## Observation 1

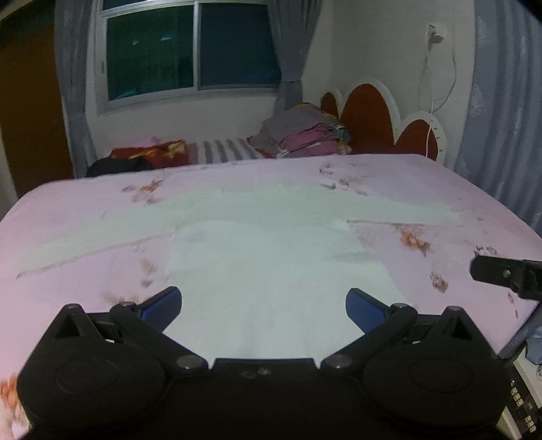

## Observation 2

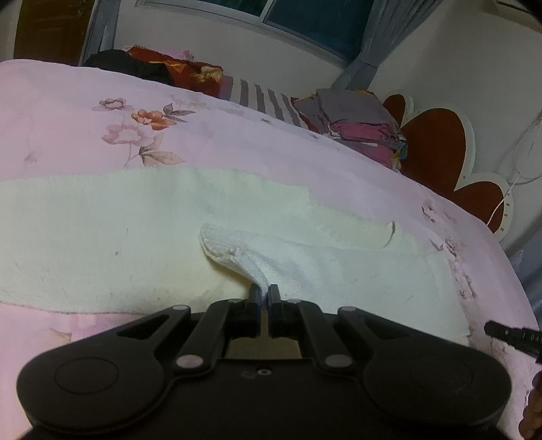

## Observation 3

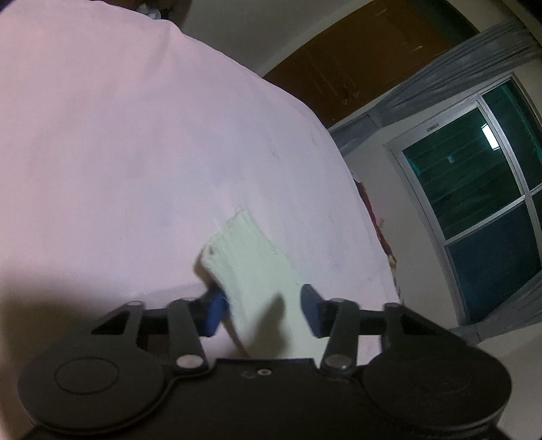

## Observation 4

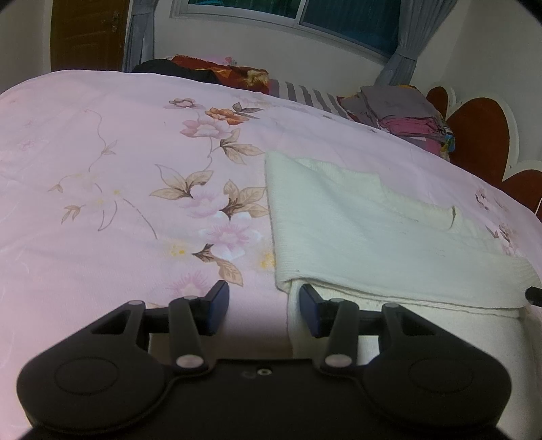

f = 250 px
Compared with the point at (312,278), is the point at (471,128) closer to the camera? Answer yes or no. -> no
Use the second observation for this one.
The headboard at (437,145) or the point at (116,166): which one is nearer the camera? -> the point at (116,166)
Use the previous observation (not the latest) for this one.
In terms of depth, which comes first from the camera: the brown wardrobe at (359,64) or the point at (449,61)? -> the point at (449,61)
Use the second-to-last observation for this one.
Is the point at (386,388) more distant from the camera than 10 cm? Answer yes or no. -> no
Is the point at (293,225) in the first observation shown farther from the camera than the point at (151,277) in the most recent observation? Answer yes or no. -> yes
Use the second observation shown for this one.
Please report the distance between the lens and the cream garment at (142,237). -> 16.5 cm
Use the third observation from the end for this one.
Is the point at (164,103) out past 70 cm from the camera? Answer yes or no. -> no
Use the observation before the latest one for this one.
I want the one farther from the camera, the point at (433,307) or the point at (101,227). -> the point at (433,307)
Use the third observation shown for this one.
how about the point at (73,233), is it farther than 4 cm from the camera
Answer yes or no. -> yes
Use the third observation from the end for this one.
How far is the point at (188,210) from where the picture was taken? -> 20.0 cm
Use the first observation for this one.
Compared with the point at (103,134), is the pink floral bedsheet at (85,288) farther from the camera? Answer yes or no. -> no
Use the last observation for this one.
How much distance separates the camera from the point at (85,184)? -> 16.9 cm
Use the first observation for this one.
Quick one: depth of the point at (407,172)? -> 83.7 cm
